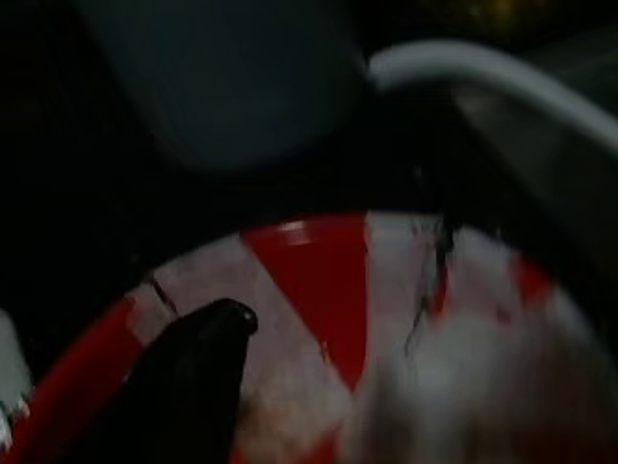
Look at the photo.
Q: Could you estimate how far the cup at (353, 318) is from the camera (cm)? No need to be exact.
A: The cup at (353, 318) sits about 21 cm away.
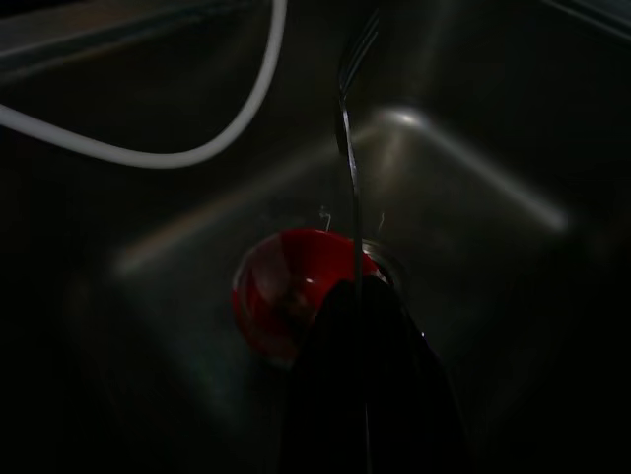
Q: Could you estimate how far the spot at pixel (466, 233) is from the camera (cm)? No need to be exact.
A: The spot at pixel (466, 233) sits about 45 cm away.
